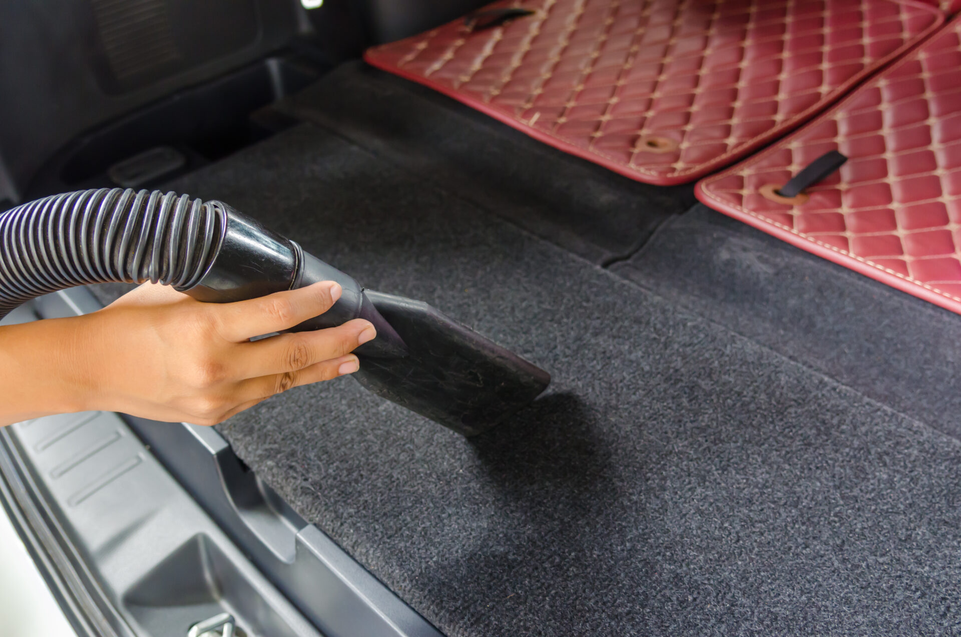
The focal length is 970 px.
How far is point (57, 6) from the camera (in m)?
0.80
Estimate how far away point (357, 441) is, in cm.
64.5
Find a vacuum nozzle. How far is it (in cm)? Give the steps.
Position in the image: (402, 326)
Endpoints: (220, 245), (520, 407)
Apparent size = √((520 − 220)² + (407 − 245)²) = 341 px
Actual size ≈ 20.6 cm
Depth = focal length × actual size / apparent size = 970 × 20.6 / 341 = 58.6 cm
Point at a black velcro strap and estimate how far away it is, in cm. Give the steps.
Position in the image: (493, 17)
Endpoints: (464, 23), (535, 12)
Apparent size = √((535 − 464)² + (23 − 12)²) = 72 px
Actual size ≈ 7.8 cm
Depth = focal length × actual size / apparent size = 970 × 7.8 / 72 = 105.1 cm
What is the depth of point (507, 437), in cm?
63.9
